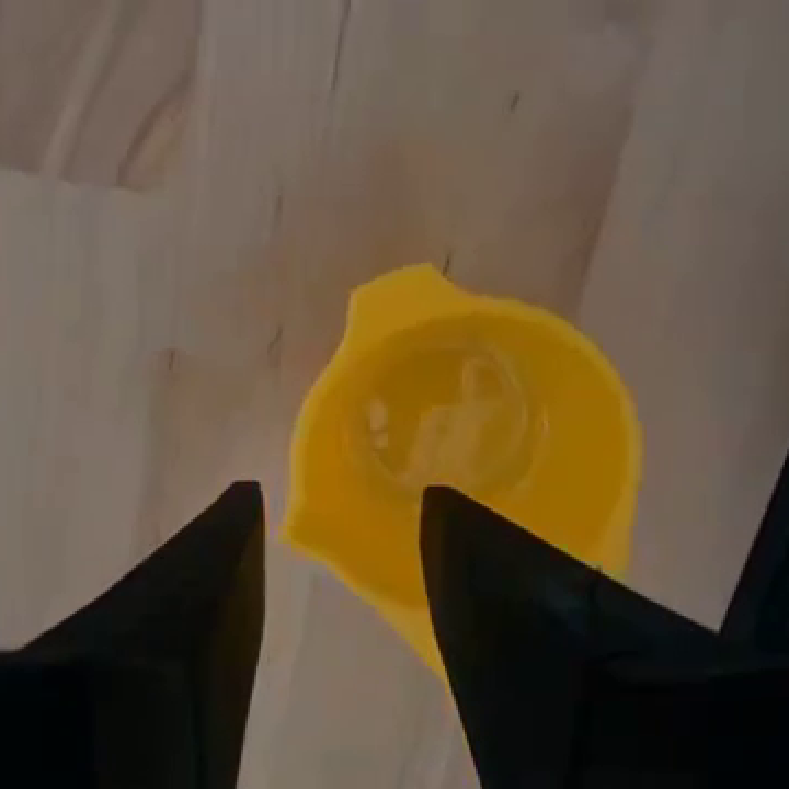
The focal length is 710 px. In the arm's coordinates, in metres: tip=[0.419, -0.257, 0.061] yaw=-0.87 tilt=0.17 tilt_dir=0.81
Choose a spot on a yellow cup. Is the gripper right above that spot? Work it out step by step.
Yellow cup: at (465, 397)
Going straight down, the gripper lands at: (345, 464)
Offset right in the picture ~ 0.025 m
Offset up in the picture ~ 0.012 m
Picture right, in the arm's axes = (cos(yaw), sin(yaw)) = (cos(-0.87), sin(-0.87)) = (0.645, -0.764)
Picture up, in the arm's axes = (-sin(yaw), cos(yaw)) = (0.764, 0.645)
Move = offset right * picture right + offset up * picture up = 0.025 * (0.645, -0.764) + 0.012 * (0.764, 0.645) = (0.025, -0.011) m
Target = tip + move = (0.419, -0.257) + (0.025, -0.011) = (0.444, -0.268) m
Distance to move = sqrt(0.025**2 + (-0.011)**2) = 0.027 m
Lined up (within 0.02 m)? 0.027 >= 0.02, so no
